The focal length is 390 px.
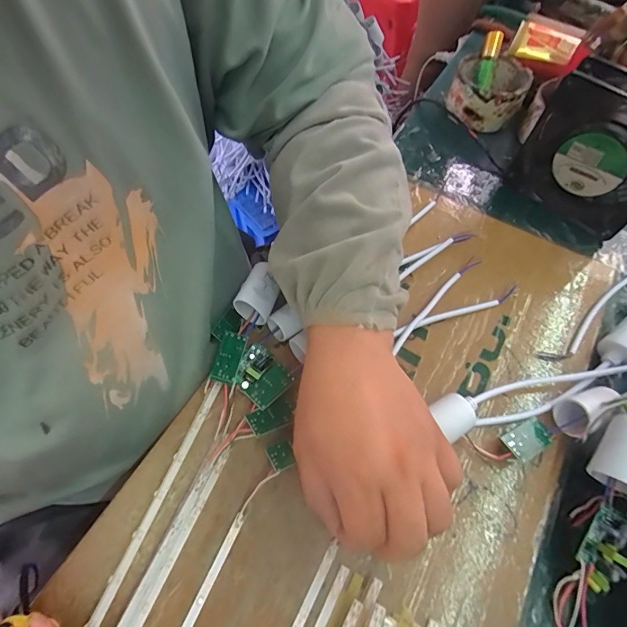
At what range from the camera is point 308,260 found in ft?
0.830

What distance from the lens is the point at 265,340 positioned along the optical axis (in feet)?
1.077

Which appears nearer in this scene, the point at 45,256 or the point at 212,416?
the point at 45,256

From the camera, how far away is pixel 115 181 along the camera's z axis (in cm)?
22.1

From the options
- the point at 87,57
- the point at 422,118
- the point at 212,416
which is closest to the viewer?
the point at 87,57

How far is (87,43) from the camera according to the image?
0.184m

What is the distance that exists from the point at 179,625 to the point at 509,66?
0.619 metres

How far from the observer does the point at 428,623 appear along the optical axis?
0.781 feet

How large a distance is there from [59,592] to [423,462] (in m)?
0.240

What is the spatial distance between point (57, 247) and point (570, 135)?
0.413m

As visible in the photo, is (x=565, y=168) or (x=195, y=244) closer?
(x=195, y=244)

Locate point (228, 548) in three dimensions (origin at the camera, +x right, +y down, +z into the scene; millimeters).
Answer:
(-56, 154, 256)

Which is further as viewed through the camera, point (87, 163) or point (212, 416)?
point (212, 416)

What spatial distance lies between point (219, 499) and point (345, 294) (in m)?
0.166

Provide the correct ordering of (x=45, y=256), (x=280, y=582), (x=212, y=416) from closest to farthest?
(x=45, y=256), (x=280, y=582), (x=212, y=416)

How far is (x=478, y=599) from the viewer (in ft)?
0.804

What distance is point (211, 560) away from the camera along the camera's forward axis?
0.253 metres

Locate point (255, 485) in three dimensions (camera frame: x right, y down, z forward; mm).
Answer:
(-40, 120, 272)

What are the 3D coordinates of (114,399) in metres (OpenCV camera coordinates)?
(-0.139, 0.060, 0.273)

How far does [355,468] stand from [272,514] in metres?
0.095

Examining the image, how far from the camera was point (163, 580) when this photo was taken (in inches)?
9.75

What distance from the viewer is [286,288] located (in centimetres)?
26.7

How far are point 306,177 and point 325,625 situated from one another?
0.286 metres
